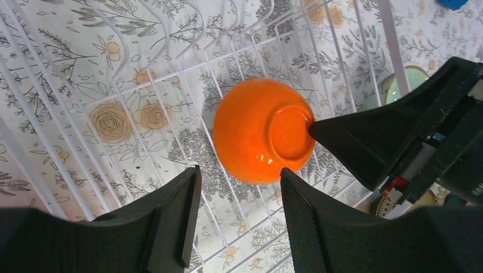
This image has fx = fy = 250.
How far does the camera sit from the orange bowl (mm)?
About 217 mm
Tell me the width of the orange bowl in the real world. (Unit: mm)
About 91 mm
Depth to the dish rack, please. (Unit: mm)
About 308 mm
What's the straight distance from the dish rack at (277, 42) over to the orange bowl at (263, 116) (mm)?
About 138 mm
